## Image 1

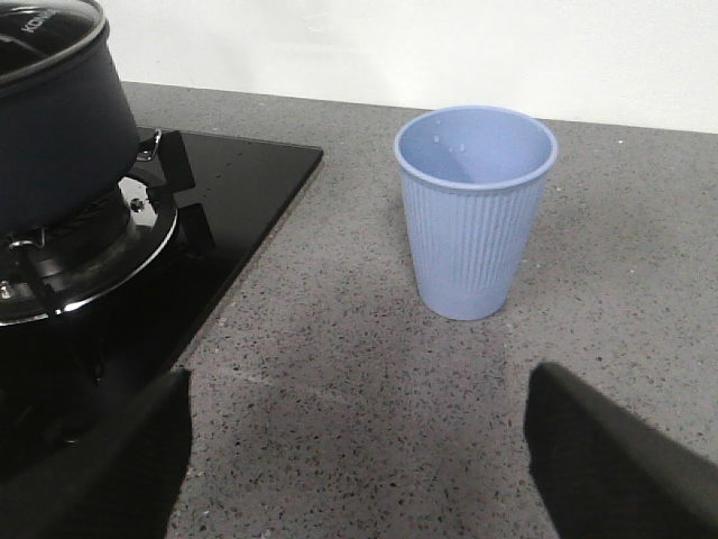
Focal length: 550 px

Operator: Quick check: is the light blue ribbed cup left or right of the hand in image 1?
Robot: right
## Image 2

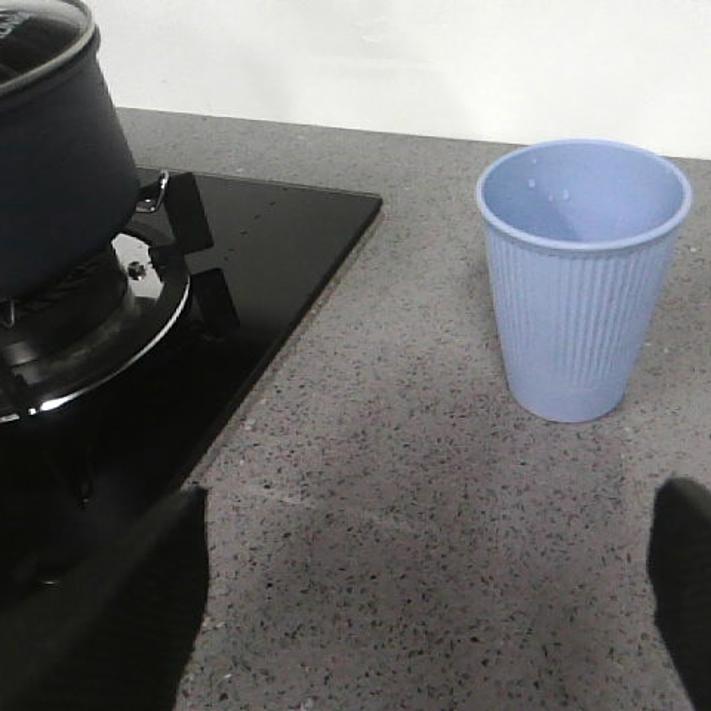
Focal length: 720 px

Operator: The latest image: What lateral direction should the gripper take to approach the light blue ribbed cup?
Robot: right
